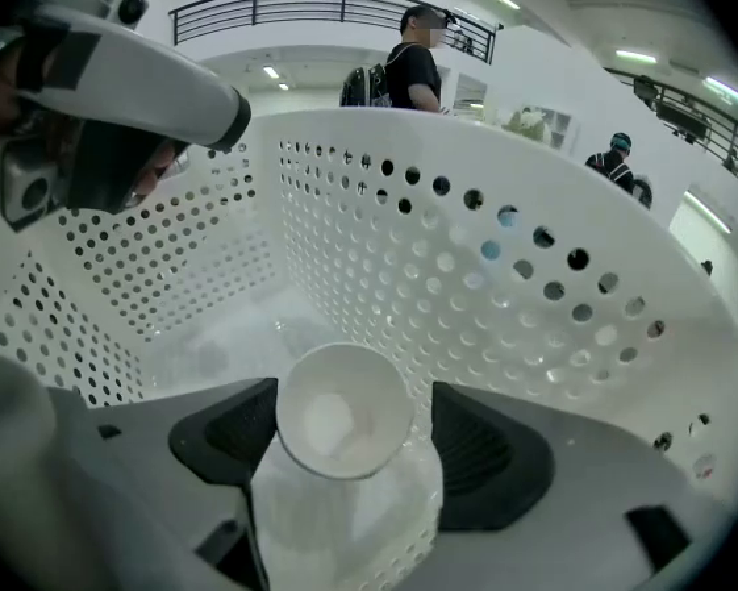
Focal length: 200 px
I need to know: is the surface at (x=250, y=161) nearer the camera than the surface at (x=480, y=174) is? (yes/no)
no

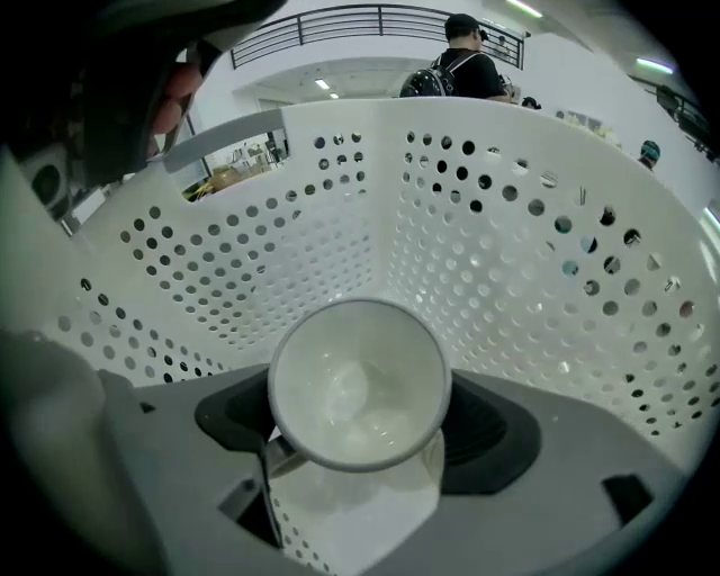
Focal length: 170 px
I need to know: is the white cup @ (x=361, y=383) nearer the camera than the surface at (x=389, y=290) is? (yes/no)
yes

